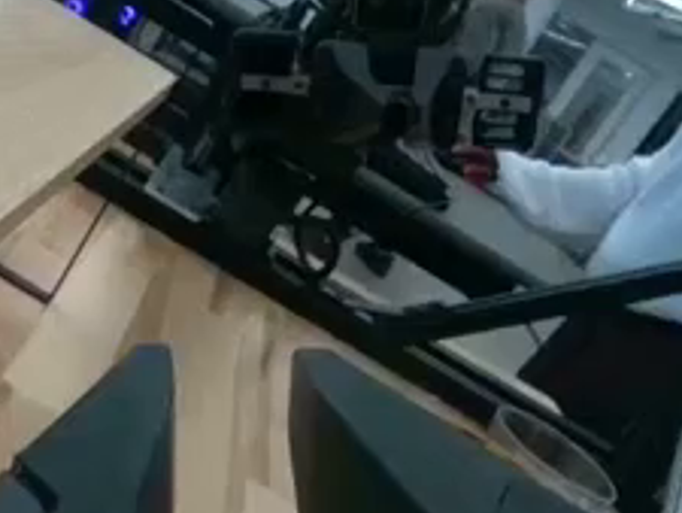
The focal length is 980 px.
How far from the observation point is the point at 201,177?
2.762 feet

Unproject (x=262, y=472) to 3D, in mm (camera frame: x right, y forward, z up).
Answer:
(-43, 523, -113)

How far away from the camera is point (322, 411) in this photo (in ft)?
0.296

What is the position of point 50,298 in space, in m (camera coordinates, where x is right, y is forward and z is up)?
(-0.168, 0.551, -0.025)

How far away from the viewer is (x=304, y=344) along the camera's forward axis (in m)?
0.740

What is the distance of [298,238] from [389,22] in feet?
0.909

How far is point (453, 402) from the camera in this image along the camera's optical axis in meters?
0.898

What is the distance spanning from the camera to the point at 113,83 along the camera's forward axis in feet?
1.422

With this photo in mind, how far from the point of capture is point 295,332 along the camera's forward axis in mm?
750

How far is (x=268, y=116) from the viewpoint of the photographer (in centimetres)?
75.4

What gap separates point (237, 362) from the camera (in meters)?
0.632

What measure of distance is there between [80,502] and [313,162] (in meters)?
0.701

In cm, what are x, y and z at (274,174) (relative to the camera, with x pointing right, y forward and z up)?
(-5.6, 79.4, 6.6)

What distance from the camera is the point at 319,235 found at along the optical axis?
87.0 centimetres

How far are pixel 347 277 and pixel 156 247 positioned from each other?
0.829ft

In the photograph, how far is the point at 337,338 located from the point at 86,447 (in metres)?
0.766
